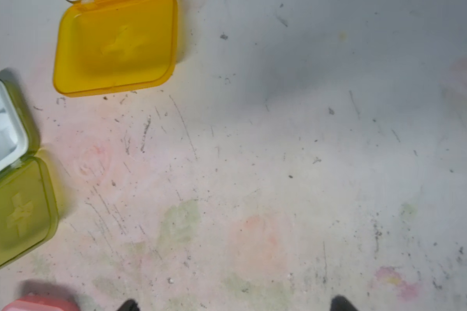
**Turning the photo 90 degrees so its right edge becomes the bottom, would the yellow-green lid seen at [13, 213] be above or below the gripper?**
above

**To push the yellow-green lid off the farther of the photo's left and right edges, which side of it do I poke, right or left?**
left

